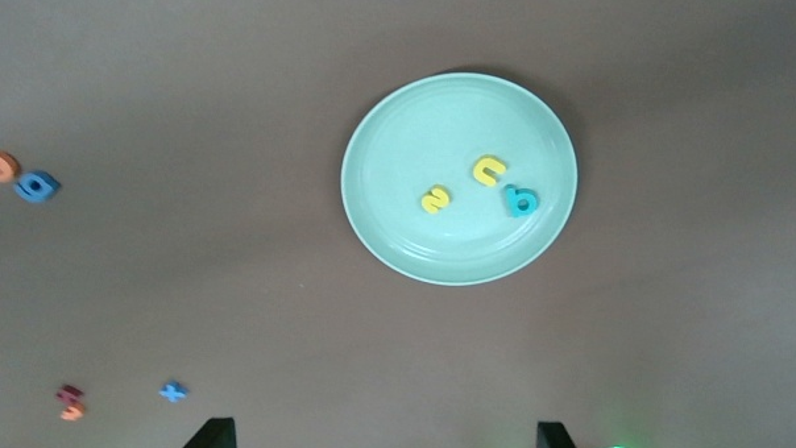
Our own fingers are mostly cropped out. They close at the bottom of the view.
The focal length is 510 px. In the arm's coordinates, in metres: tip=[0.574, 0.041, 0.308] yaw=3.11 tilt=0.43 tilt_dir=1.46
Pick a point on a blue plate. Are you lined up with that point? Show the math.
Blue plate: pixel (423, 139)
Where the gripper would land: (419, 128)
Gap right in the image ≈ 0.003 m
Gap up in the image ≈ -0.010 m
Image right, in the arm's axes = (cos(yaw), sin(yaw)) = (cos(3.11), sin(3.11)) = (-1.000, 0.032)
Image up, in the arm's axes = (-sin(yaw), cos(yaw)) = (-0.032, -1.000)
Move = gap right × image right + gap up × image up = 0.003 × (-1.000, 0.032) + (-0.010) × (-0.032, -1.000) = (-0.003, 0.010) m
New position = tip + move = (0.574, 0.041) + (-0.003, 0.010) = (0.571, 0.051) m
Length of the move = √((-0.003)² + 0.010²) = 0.010 m
Lined up (within 0.02 m)? 0.010 < 0.02, so yes
